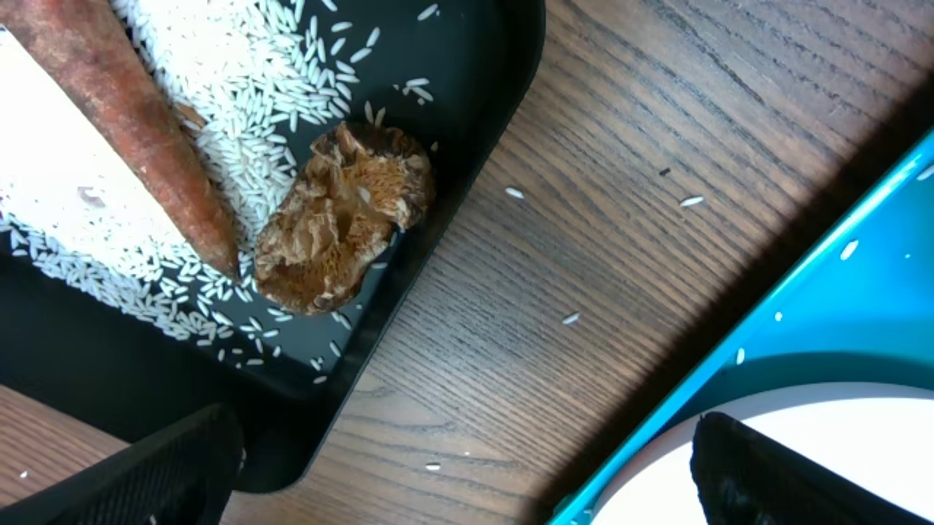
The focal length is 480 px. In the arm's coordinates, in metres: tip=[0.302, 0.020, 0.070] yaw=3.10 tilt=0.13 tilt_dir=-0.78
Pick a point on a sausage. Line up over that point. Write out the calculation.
Sausage: pixel (69, 34)
Spot straight below the gripper: (487, 279)
Error right in the image ≈ -0.112 m
Error up in the image ≈ 0.076 m
Image right, in the arm's axes = (cos(yaw), sin(yaw)) = (cos(3.10), sin(3.10)) = (-0.999, 0.042)
Image up, in the arm's axes = (-sin(yaw), cos(yaw)) = (-0.042, -0.999)
Move = error right * image right + error up * image up = -0.112 * (-0.999, 0.042) + 0.076 * (-0.042, -0.999) = (0.109, -0.081) m
Goal = tip + move = (0.302, 0.020) + (0.109, -0.081) = (0.411, -0.061) m
Length of the move = sqrt(0.109^2 + (-0.081)^2) = 0.136 m
Lined up to begin with (within 0.02 m)? 0.136 >= 0.02, so no
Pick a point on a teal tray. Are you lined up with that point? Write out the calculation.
Teal tray: pixel (838, 327)
Spot straight below the gripper: (487, 279)
Error right in the image ≈ 0.118 m
Error up in the image ≈ -0.009 m
Image right, in the arm's axes = (cos(yaw), sin(yaw)) = (cos(3.10), sin(3.10)) = (-0.999, 0.042)
Image up, in the arm's axes = (-sin(yaw), cos(yaw)) = (-0.042, -0.999)
Move = error right * image right + error up * image up = 0.118 * (-0.999, 0.042) + (-0.009) * (-0.042, -0.999) = (-0.118, 0.014) m
Goal = tip + move = (0.302, 0.020) + (-0.118, 0.014) = (0.184, 0.034) m
Length of the move = sqrt((-0.118)^2 + 0.014^2) = 0.119 m
Lined up (within 0.02 m)? 0.119 >= 0.02, so no
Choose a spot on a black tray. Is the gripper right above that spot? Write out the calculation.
Black tray: pixel (92, 362)
Spot straight below the gripper: (487, 279)
Error right in the image ≈ -0.143 m
Error up in the image ≈ -0.032 m
Image right, in the arm's axes = (cos(yaw), sin(yaw)) = (cos(3.10), sin(3.10)) = (-0.999, 0.042)
Image up, in the arm's axes = (-sin(yaw), cos(yaw)) = (-0.042, -0.999)
Move = error right * image right + error up * image up = -0.143 * (-0.999, 0.042) + (-0.032) * (-0.042, -0.999) = (0.144, 0.026) m
Goal = tip + move = (0.302, 0.020) + (0.144, 0.026) = (0.446, 0.046) m
Length of the move = sqrt(0.144^2 + 0.026^2) = 0.146 m
Lined up (within 0.02 m)? 0.146 >= 0.02, so no
